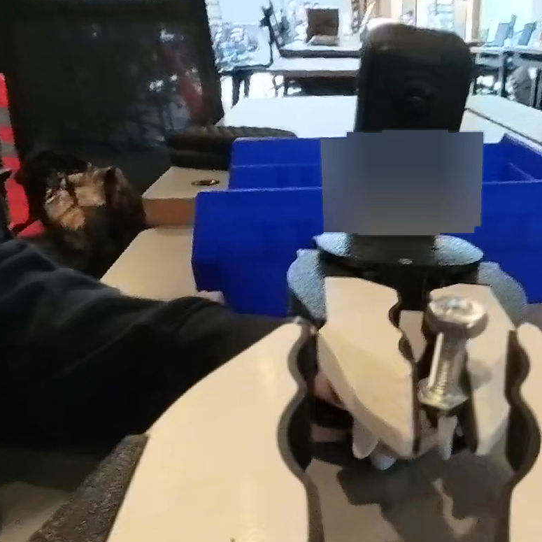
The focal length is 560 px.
[request] Please tell me the depth of the spot at (208, 261) as seen from the camera. Measure in centimetres.
[reply] I'd estimate 43.8 cm.
[request] The spot at (126, 291) is how far from the camera, in centimetres?
[reply] The camera is 53.6 cm from the spot at (126, 291).
[request] Tell me how far into the scene the spot at (237, 533) sits, measured from the camera. Measure in centimetres.
[reply] Close to 7.2 cm.
[request] Depth check: which is nearer the camera, the spot at (316, 256) or the spot at (129, 477)?
[reply] Going with the spot at (129, 477).
[request] How far does the spot at (208, 261) sit from the spot at (129, 477), in centimetres?
[reply] I get 35.4 cm.
[request] If I drew a straight line from the spot at (126, 291) to the spot at (237, 533), how long would it be, in centimetres?
[reply] Approximately 47.6 cm.
